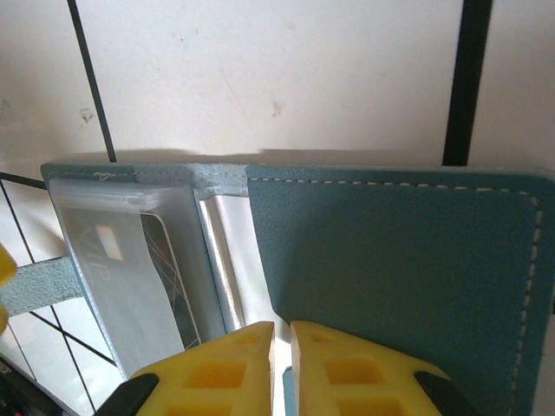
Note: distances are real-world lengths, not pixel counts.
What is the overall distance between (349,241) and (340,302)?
1.7 centimetres

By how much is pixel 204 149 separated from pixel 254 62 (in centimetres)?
2.7

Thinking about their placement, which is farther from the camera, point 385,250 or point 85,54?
point 85,54

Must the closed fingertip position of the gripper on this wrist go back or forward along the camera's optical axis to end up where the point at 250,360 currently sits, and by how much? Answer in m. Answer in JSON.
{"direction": "back", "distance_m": 0.025}

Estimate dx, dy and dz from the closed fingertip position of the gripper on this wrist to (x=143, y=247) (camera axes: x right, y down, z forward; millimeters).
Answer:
(-39, -24, 2)

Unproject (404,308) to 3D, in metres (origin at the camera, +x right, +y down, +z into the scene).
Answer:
(0.026, 0.020, 0.069)

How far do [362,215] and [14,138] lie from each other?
0.498 ft

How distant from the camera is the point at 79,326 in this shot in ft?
0.618

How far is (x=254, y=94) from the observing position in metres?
0.075

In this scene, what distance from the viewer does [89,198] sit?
104 mm

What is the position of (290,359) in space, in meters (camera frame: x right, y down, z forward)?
(0.004, 0.044, 0.101)

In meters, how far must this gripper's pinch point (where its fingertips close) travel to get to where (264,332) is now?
0.014

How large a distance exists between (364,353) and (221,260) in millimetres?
45

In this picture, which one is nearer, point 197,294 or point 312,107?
point 312,107

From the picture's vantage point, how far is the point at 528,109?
51 mm

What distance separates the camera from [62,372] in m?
0.243

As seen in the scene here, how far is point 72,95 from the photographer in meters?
0.110

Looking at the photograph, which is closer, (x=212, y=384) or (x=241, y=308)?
(x=212, y=384)

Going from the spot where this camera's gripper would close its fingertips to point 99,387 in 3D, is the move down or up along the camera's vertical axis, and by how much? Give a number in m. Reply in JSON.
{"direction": "down", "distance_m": 0.076}

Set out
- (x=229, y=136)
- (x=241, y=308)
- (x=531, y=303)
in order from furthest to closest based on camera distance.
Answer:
1. (x=241, y=308)
2. (x=229, y=136)
3. (x=531, y=303)

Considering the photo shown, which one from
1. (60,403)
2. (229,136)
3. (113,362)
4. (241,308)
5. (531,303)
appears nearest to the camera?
(531,303)

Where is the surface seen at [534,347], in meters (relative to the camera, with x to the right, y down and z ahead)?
(0.045, 0.024, 0.059)

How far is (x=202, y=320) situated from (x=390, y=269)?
0.193 feet

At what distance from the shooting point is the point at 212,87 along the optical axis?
80 millimetres

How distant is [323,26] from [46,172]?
12.4 centimetres

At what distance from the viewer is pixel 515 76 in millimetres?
50

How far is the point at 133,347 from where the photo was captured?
12.9 centimetres
